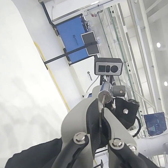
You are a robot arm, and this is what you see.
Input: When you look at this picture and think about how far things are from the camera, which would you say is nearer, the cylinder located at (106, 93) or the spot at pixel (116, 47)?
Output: the cylinder located at (106, 93)
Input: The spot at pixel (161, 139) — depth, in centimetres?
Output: 48.5 centimetres
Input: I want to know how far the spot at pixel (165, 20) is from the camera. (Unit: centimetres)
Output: 476.6 centimetres
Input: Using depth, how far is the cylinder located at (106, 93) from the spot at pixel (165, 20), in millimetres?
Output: 5951 millimetres
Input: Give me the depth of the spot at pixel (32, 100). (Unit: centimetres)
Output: 46.5 centimetres
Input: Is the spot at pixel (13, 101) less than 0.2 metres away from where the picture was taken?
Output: no
